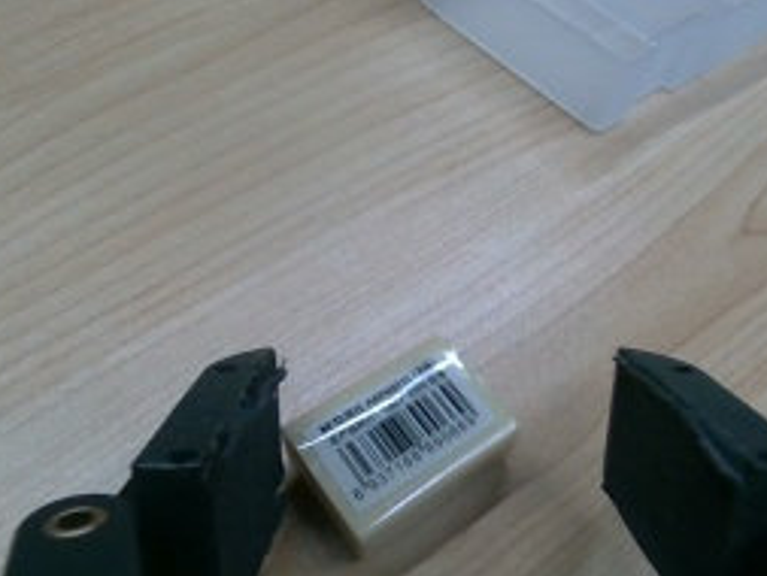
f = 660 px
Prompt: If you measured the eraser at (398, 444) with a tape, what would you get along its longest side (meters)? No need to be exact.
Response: 0.03 m.

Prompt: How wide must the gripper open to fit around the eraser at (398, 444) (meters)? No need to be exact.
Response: 0.02 m.

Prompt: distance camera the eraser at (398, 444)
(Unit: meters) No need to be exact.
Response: 0.10 m.

